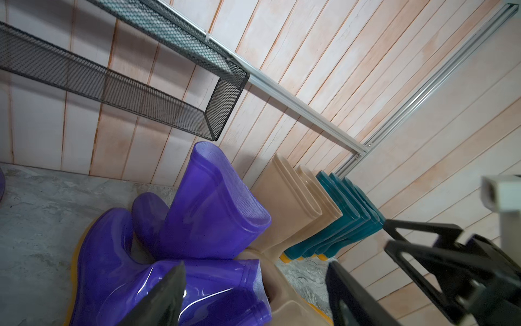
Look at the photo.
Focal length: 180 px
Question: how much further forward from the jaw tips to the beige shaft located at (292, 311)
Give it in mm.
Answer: Approximately 93 mm

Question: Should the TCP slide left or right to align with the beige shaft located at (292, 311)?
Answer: Right

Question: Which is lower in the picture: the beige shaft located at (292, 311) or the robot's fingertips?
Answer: The beige shaft located at (292, 311)

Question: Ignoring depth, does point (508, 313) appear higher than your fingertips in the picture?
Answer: No

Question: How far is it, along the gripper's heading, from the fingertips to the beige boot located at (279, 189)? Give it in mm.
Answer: Approximately 269 mm

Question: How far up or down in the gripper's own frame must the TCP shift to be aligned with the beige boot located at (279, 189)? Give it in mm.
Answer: Down by 132 mm

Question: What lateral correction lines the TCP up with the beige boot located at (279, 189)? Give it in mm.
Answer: Right by 51 mm

